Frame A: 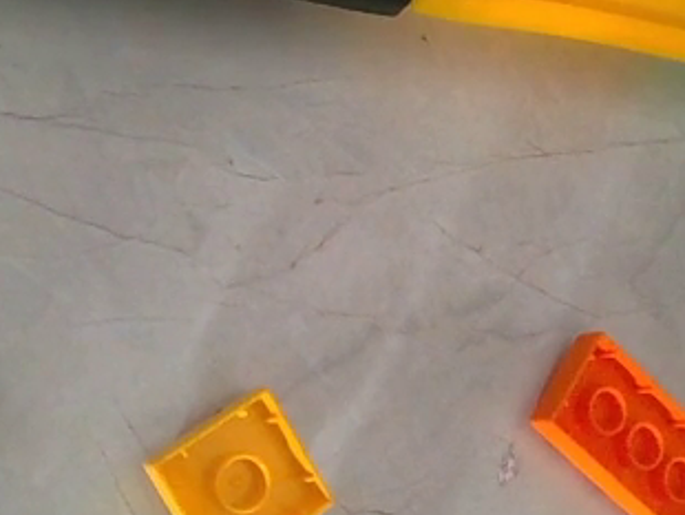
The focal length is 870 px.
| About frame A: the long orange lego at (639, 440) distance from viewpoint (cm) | 24.8 |
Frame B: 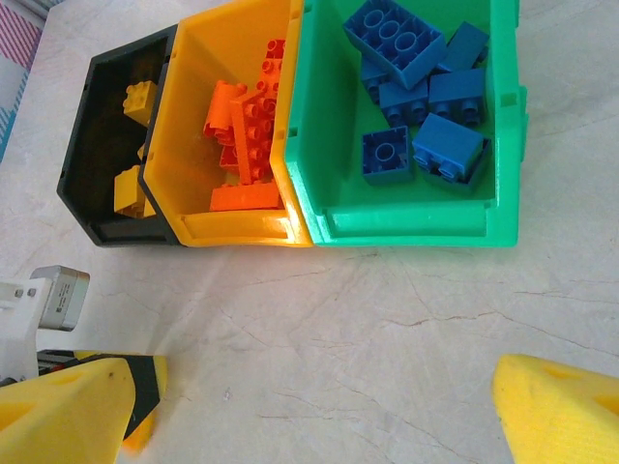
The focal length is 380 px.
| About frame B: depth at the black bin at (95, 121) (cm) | 36.4 |
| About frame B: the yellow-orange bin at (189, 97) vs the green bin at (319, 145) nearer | green bin |
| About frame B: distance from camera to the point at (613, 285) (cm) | 19.8 |
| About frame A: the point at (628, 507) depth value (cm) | 24.1 |
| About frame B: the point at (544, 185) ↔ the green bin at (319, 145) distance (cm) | 13.7 |
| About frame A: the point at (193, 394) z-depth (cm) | 20.4 |
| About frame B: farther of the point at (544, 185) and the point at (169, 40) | point at (169, 40) |
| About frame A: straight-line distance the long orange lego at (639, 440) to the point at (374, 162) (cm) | 11.0 |
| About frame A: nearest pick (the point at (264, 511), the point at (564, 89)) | point at (264, 511) |
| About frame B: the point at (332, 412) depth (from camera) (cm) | 25.2 |
